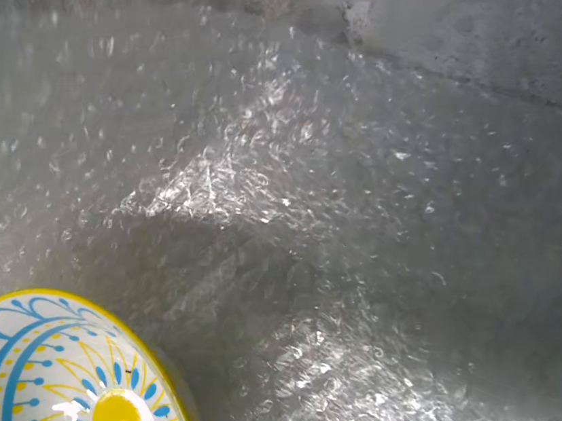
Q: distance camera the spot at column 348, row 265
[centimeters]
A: 17.3
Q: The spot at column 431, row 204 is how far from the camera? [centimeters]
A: 17.0
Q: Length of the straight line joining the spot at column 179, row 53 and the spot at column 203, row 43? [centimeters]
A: 1.1
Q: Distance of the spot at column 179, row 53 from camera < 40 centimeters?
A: yes
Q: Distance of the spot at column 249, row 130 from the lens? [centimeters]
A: 18.4
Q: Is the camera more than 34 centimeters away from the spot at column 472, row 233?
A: no
